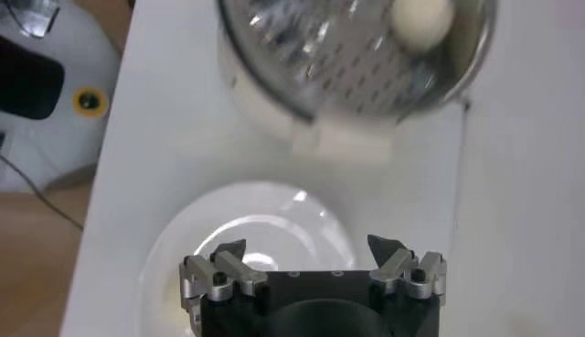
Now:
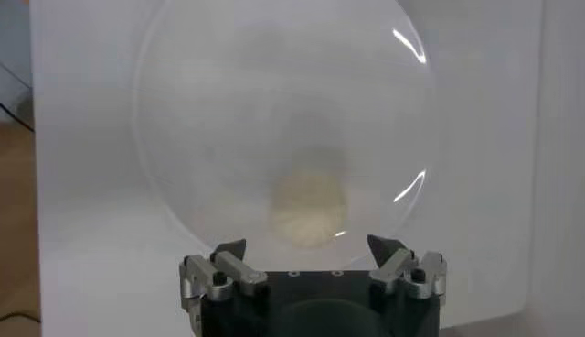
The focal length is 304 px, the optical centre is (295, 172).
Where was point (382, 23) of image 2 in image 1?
[323, 225]
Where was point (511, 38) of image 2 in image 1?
[428, 228]
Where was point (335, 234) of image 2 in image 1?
out of view
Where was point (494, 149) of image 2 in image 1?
hidden
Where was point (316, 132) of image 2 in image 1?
hidden
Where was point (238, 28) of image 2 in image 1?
[218, 225]
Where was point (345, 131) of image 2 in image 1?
hidden
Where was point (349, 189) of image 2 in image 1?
out of view
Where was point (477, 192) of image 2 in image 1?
out of view
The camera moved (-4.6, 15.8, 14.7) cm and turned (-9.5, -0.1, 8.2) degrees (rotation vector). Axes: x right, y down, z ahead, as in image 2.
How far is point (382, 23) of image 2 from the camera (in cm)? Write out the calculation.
In image 1: (323, 225)
Lens distortion: small
Without the rotation = (323, 225) rotated by (9.5, 0.1, -8.2) degrees = (327, 170)
Parallax in y = 170 - 23 = 147 px
Pixels from centre = 170 - 172 = -2 px
Depth = (focal length * move down - pixels from centre * move ahead) / parallax = (304 * 15.8 - (-2) * 14.7) / 147 = (4803.2 - (-29.4)) / 147 = 4832.6 / 147 = 32.9 cm
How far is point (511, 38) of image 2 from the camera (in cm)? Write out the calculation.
In image 1: (428, 228)
Lens distortion: small
Without the rotation = (428, 228) rotated by (9.5, 0.1, -8.2) degrees = (430, 158)
Parallax in y = 158 - 38 = 120 px
Pixels from centre = 158 - 172 = -14 px
Depth = (focal length * move down - pixels from centre * move ahead) / parallax = (304 * 15.8 - (-14) * 14.7) / 120 = (4803.2 - (-205.8)) / 120 = 5009 / 120 = 41.7 cm
